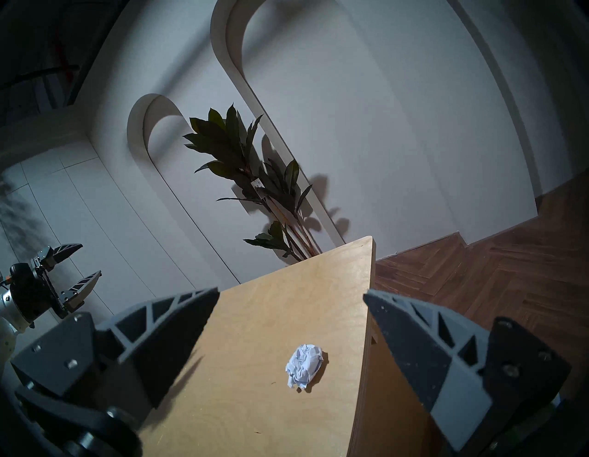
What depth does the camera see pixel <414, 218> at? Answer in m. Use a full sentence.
In this image, the depth of pixel <414, 218> is roughly 1.53 meters.

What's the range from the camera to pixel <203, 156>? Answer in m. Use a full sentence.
The depth of pixel <203, 156> is 1.88 meters.

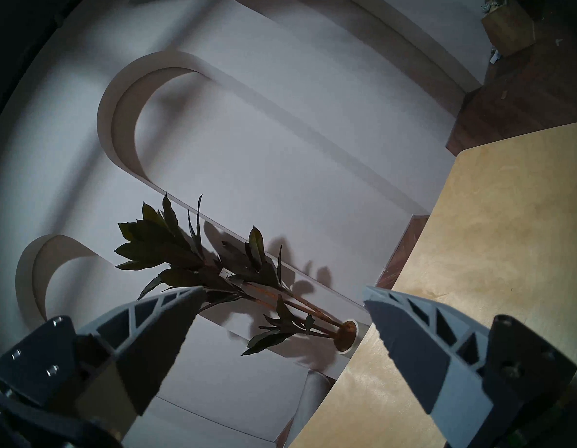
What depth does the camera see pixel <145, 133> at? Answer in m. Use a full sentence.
In this image, the depth of pixel <145, 133> is roughly 1.41 meters.

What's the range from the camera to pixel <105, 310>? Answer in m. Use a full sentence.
The depth of pixel <105, 310> is 1.38 meters.

